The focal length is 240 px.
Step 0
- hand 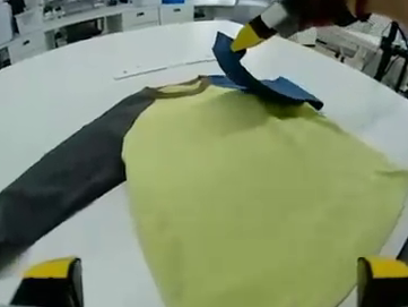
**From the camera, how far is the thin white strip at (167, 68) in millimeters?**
558 mm

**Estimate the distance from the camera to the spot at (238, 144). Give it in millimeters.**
326 mm

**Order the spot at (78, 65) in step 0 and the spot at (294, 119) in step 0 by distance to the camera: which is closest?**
the spot at (294, 119) in step 0

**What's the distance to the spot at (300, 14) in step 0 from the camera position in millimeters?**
235 mm

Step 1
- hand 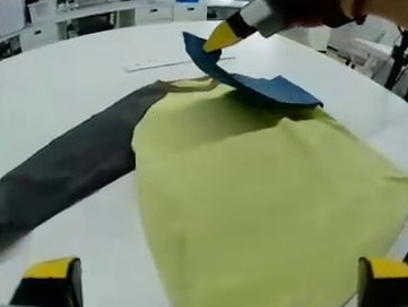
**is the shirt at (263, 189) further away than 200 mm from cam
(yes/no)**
yes

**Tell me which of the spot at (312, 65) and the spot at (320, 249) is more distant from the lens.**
the spot at (312, 65)

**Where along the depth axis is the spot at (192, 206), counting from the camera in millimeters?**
234 mm

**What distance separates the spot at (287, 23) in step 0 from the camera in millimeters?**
249 mm

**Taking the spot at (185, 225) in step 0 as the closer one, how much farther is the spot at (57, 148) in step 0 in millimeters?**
88 mm

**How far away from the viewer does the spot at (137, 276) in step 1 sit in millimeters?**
175 mm

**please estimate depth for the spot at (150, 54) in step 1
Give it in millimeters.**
611 mm

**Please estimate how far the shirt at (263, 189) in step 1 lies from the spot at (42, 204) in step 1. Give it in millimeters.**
251 mm

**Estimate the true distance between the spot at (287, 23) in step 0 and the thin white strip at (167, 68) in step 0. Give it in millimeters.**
366 mm

